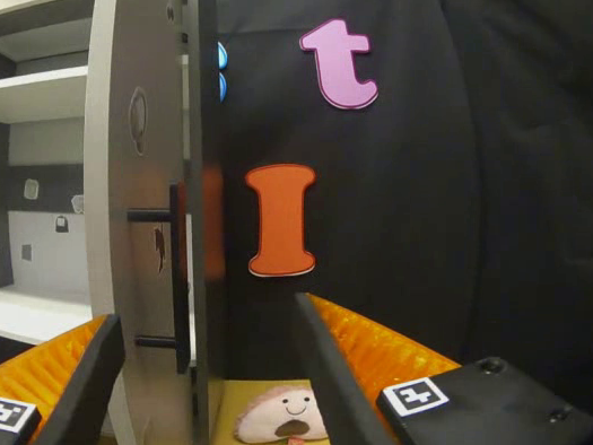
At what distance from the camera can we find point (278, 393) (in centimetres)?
67.3

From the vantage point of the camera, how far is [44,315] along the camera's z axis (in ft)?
1.753

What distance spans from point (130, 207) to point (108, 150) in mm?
52

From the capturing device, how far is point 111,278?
7.20 inches

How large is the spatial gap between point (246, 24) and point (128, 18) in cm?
80.8

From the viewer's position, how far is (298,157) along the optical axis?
0.904m

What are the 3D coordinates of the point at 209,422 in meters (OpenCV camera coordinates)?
(-0.106, 0.370, 0.488)

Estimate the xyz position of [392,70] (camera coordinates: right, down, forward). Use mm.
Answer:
(293, -455, 909)

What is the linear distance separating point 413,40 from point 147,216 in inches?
40.25

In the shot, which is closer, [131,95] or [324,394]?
[324,394]

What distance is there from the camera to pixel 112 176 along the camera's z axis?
181 mm

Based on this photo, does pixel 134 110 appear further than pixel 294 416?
No

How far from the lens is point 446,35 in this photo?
928 millimetres

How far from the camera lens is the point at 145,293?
24.2 centimetres

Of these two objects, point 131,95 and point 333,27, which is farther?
point 333,27

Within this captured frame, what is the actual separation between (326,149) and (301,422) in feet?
2.368

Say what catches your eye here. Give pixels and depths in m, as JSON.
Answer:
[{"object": "plush toy", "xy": [284, 413], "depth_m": 0.630}]

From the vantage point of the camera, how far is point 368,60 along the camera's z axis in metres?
0.899
